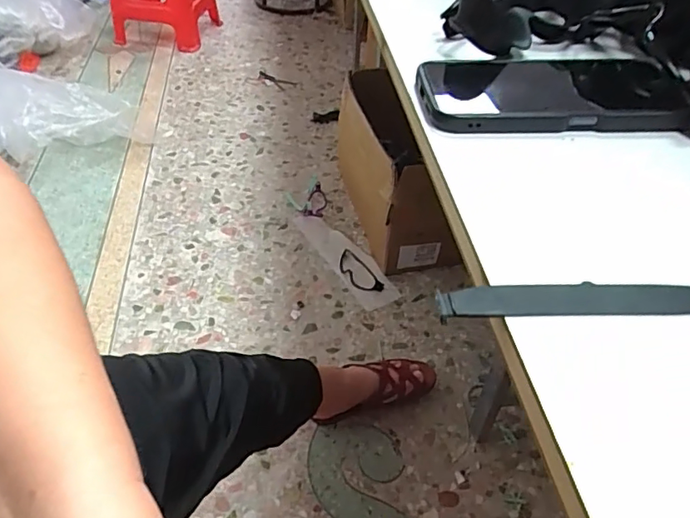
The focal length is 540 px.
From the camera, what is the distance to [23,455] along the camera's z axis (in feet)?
0.662

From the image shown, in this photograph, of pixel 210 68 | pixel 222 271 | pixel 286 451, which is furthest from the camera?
pixel 210 68

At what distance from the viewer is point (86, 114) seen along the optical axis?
1.520 meters

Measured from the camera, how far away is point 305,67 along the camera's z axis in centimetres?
203.5

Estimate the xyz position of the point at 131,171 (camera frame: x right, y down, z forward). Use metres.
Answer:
(-0.611, -0.252, 1.536)

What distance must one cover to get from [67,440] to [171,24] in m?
2.222

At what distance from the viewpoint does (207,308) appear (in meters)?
1.204

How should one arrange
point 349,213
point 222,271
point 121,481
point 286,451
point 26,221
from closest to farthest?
point 121,481 < point 26,221 < point 286,451 < point 222,271 < point 349,213

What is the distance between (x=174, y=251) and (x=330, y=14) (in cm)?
155.7

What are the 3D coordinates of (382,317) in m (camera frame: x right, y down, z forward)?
(0.084, 0.131, 1.200)

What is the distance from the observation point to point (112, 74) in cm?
200.2

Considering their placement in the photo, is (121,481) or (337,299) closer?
(121,481)

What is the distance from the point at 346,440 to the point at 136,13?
1.876 m

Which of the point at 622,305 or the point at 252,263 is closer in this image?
the point at 622,305

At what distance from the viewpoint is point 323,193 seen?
4.958 feet

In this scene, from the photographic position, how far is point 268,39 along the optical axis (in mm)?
2271

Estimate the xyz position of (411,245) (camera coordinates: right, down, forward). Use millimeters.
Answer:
(153, -32, 1232)

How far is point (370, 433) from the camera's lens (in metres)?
0.999

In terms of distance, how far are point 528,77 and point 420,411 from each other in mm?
768

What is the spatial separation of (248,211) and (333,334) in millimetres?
478

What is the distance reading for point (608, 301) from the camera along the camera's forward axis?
221 millimetres

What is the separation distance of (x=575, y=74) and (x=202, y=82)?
1.810m

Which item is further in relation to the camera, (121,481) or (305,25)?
(305,25)
